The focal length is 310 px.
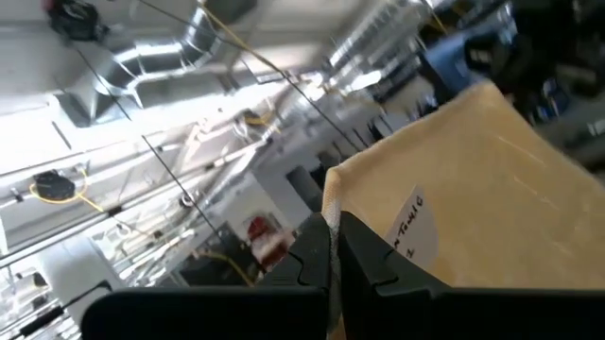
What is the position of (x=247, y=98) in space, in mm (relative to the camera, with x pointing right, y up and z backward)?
(-764, 988, -4043)

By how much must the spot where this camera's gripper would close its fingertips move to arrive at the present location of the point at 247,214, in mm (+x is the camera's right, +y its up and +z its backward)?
(-863, -592, -4410)

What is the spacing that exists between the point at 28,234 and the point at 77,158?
1008mm

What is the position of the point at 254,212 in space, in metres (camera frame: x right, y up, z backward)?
(-0.745, -0.572, -4.545)

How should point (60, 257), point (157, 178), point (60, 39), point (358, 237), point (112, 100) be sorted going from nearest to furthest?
point (358, 237)
point (60, 39)
point (112, 100)
point (60, 257)
point (157, 178)

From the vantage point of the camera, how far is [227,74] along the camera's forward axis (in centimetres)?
356.4

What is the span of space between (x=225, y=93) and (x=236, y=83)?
0.205m

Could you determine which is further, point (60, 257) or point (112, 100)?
point (60, 257)

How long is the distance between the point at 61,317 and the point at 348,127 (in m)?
4.232

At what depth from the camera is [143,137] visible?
10.974 feet

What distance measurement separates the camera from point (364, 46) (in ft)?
14.455

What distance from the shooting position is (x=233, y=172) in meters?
4.794

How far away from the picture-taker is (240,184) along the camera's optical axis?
4.760 m

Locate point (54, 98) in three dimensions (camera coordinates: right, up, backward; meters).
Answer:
(-2.011, 0.600, -2.427)

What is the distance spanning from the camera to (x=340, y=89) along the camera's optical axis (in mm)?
4864

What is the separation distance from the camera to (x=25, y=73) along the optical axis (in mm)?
2164

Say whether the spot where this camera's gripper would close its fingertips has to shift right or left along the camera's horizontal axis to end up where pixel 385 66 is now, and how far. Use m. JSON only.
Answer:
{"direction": "right", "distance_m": 1.144}

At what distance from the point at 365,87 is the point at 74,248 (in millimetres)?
4366

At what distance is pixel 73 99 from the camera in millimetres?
2525

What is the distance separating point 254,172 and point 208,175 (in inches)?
27.73

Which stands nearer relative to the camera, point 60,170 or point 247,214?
point 60,170

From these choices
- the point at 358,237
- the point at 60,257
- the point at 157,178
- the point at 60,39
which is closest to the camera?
the point at 358,237

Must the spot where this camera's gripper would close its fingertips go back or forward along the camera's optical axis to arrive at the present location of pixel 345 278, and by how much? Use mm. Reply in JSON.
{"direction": "back", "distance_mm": 25}

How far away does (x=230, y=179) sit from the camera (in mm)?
4768

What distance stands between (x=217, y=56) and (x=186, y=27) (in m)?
0.555

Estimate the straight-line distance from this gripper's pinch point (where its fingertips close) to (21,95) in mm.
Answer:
3069

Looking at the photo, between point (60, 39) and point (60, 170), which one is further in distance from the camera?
point (60, 170)
